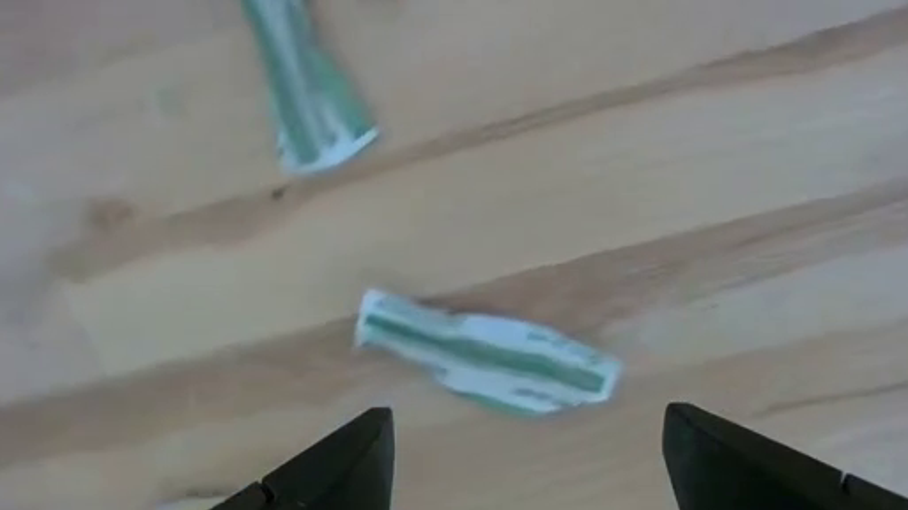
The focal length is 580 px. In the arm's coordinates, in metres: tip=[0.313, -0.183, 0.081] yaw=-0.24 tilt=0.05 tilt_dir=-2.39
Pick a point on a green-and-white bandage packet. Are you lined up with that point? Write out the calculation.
Green-and-white bandage packet: pixel (505, 362)
Going straight down, the gripper lands at: (511, 281)
Gap right in the picture ≈ -0.002 m
Gap up in the picture ≈ -0.026 m
Picture right, in the arm's axes = (cos(yaw), sin(yaw)) = (cos(-0.24), sin(-0.24)) = (0.971, -0.238)
Picture up, in the arm's axes = (-sin(yaw), cos(yaw)) = (0.238, 0.971)
Move = gap right × picture right + gap up × picture up = -0.002 × (0.971, -0.238) + (-0.026) × (0.238, 0.971) = (-0.008, -0.025) m
New position = tip + move = (0.313, -0.183) + (-0.008, -0.025) = (0.305, -0.208) m
Length of the move = √((-0.008)² + (-0.025)²) = 0.026 m
Lined up (within 0.02 m)? 0.026 ≥ 0.02, so no
